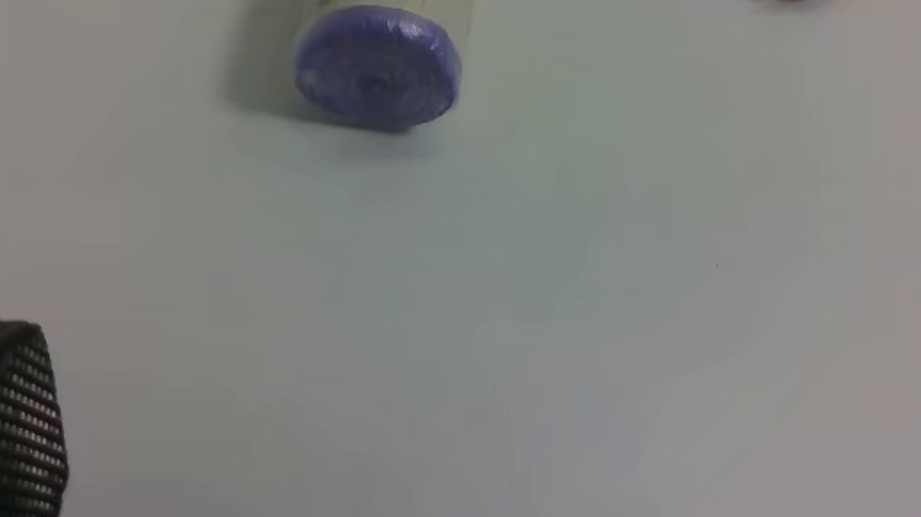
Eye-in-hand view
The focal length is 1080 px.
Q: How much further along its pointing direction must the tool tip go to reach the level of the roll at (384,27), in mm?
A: 256 millimetres more.
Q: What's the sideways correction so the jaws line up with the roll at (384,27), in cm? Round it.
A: Around 3 centimetres to the left.
